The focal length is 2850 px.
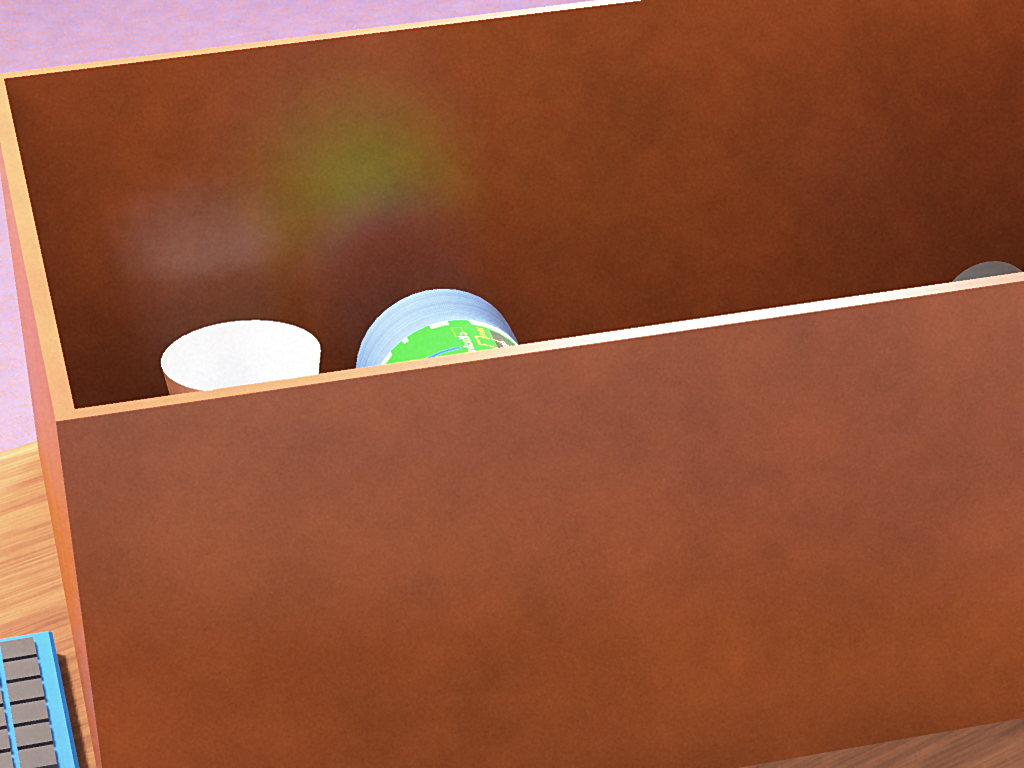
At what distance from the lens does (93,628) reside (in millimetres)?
1161

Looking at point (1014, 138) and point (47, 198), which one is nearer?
point (47, 198)

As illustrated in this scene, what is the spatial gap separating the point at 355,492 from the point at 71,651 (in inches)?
10.93

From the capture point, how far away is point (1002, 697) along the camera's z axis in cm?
128.4

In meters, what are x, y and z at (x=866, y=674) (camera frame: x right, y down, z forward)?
(0.157, 0.129, 1.261)

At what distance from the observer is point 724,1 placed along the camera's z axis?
1533 mm

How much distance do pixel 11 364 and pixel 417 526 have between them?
2.415 meters

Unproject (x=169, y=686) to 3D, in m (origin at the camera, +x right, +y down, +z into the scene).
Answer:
(-0.142, 0.125, 1.181)

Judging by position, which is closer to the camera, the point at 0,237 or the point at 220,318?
the point at 220,318

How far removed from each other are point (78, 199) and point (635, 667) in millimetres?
445

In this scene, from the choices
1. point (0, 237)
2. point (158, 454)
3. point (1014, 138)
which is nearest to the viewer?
point (158, 454)

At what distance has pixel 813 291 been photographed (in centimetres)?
162.4

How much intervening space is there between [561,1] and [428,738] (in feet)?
11.419

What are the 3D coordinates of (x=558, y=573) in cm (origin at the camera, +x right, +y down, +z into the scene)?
(2.0, 8.0, 120.1)

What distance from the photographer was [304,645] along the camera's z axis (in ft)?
3.896

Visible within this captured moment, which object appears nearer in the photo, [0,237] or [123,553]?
[123,553]

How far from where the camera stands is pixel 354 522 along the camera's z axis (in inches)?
45.96

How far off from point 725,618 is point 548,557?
8.9 cm

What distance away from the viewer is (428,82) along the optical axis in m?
1.514

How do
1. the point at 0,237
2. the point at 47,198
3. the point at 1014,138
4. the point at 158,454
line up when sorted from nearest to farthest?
the point at 158,454 → the point at 47,198 → the point at 1014,138 → the point at 0,237

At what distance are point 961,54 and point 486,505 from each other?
0.532 meters

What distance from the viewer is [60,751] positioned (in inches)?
50.32

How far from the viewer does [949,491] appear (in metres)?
1.228
